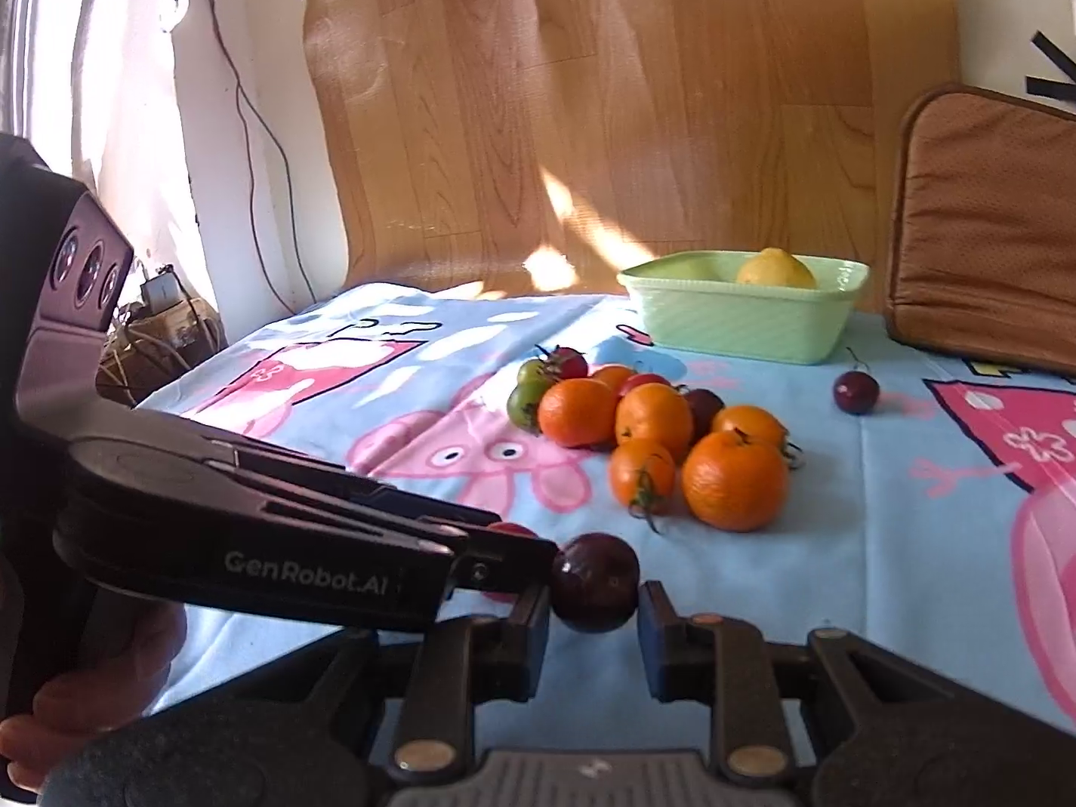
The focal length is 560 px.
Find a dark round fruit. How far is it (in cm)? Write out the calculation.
Location: (593, 582)
Edge pixels: (595, 533), (595, 632)
Span in pixels = 632 - 533 = 99 px
Actual span: about 2.4 cm
Depth = focal length * actual span / span in pixels = 560 * 2.4 / 99 = 13.6 cm
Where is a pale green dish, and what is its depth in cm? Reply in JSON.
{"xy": [689, 303], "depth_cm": 35.8}
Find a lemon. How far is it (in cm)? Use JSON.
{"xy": [774, 268], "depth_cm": 39.3}
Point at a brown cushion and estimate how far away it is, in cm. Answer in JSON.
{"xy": [1050, 238], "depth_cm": 35.9}
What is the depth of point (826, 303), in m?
0.313
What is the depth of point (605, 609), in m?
0.132
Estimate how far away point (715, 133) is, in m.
0.458
